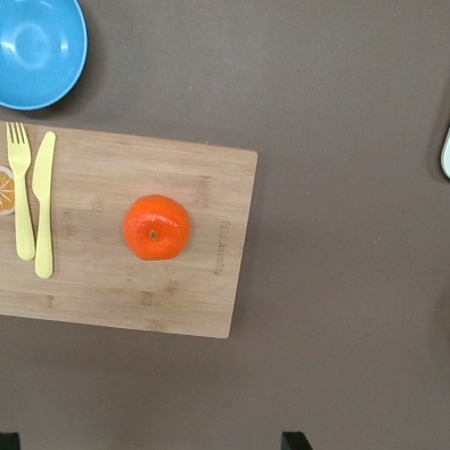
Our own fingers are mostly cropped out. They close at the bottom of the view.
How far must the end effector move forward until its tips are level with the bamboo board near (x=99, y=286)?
Roughly 39.7 cm.
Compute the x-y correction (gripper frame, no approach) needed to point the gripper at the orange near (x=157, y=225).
1.4 cm left; 8.8 cm up.
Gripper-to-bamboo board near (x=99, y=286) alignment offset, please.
9.2 cm left; 1.3 cm up.
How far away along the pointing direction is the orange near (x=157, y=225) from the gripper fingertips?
Roughly 31.9 cm.
